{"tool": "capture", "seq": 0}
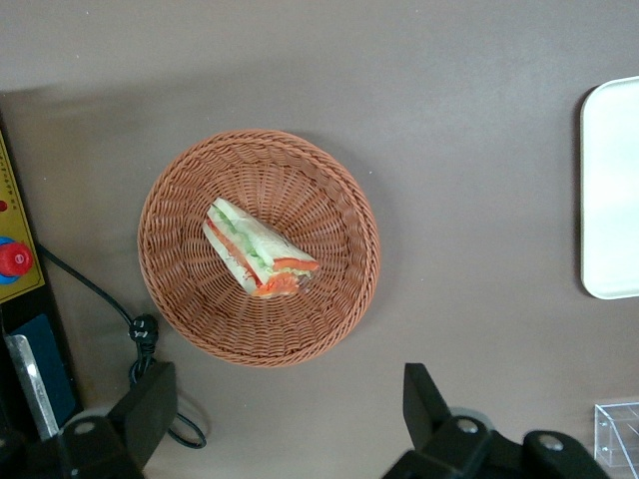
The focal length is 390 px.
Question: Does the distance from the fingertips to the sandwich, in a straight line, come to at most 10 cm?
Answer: No.

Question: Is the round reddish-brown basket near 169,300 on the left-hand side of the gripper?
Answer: Yes.

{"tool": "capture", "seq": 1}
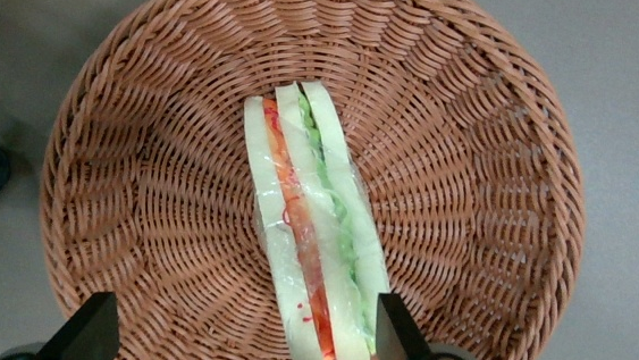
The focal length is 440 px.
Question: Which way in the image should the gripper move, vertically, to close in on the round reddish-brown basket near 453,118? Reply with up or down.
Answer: Up.

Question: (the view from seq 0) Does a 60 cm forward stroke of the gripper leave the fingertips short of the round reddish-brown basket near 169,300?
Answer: No.

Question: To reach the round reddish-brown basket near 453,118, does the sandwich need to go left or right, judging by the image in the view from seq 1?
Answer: Right.

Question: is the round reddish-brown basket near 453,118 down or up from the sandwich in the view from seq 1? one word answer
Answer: Up.

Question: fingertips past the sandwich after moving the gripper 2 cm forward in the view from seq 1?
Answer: No.

